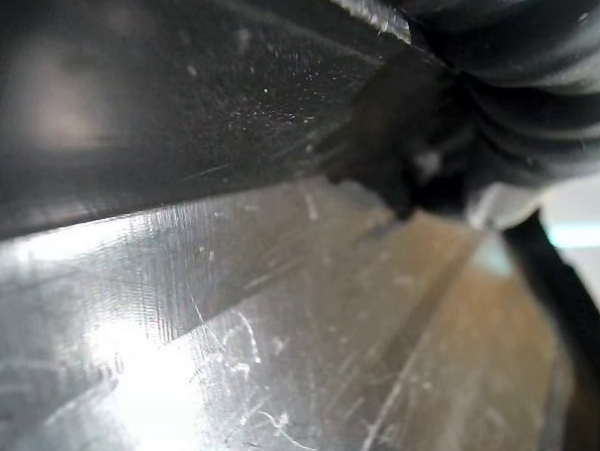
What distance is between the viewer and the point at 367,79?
0.069 metres

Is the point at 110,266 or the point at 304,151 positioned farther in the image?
the point at 304,151

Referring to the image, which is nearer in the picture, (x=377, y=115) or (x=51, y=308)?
(x=51, y=308)

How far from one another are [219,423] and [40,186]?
0.204ft

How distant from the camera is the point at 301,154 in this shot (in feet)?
0.285

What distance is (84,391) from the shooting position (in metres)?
0.057

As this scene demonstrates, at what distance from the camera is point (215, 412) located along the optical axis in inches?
2.78

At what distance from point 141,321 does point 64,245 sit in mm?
22

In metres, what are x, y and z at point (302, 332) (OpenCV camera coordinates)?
(0.001, 0.034, 0.093)

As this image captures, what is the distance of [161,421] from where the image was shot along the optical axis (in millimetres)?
63

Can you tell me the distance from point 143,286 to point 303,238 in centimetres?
5.0

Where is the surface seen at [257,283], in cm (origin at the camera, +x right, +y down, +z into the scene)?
(-1.2, 1.7, 8.8)

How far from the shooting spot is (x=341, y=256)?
0.110m

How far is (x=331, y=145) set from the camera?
8.9 cm

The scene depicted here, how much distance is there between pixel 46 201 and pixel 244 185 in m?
0.044

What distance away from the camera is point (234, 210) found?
0.284ft

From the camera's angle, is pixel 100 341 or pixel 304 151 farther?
pixel 304 151

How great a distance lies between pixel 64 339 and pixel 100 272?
0.045 feet

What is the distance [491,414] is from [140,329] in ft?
0.502

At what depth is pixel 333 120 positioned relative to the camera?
7.8 centimetres

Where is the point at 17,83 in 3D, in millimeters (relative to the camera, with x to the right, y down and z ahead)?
(-36, -18, 39)
